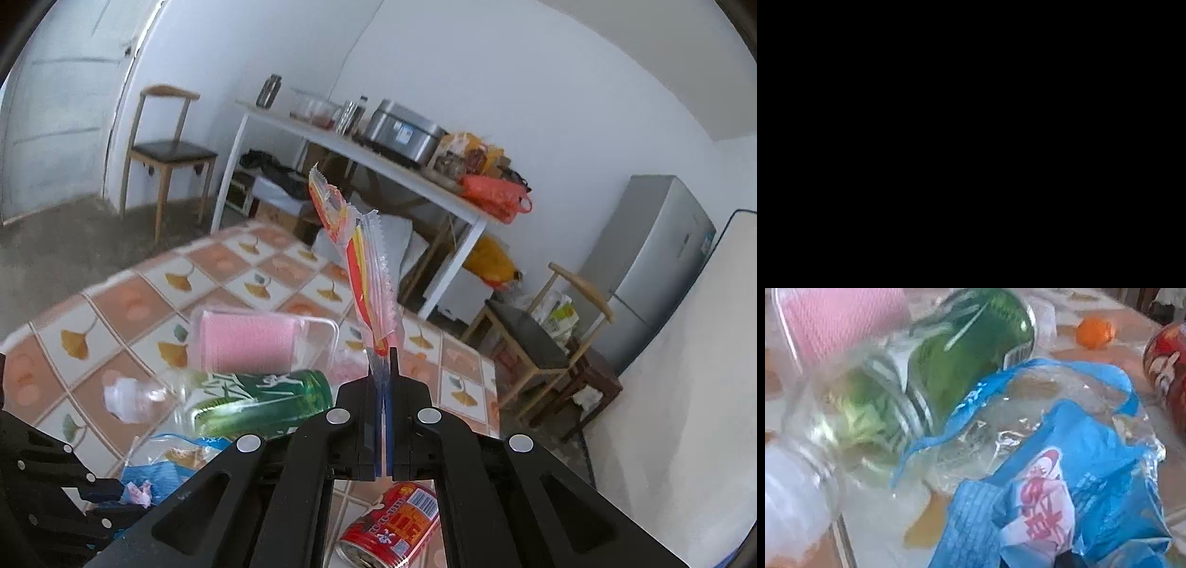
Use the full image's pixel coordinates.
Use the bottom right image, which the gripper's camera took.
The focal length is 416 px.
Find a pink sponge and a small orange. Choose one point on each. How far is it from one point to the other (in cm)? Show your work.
Pink sponge: at (840, 313), depth ≈ 19.4 cm
Small orange: at (1095, 334), depth ≈ 37.0 cm
Gap across the image ≈ 16.5 cm
Depth gap = 37.0 − 19.4 = 17.6 cm
Distance = √(gap across the image² + depth gap²) = √(16.5² + 17.6²) = 24.1 cm
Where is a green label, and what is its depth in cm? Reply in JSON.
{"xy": [921, 381], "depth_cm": 16.3}
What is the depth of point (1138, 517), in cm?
12.8
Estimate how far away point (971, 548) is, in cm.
12.5
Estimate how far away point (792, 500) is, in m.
0.118
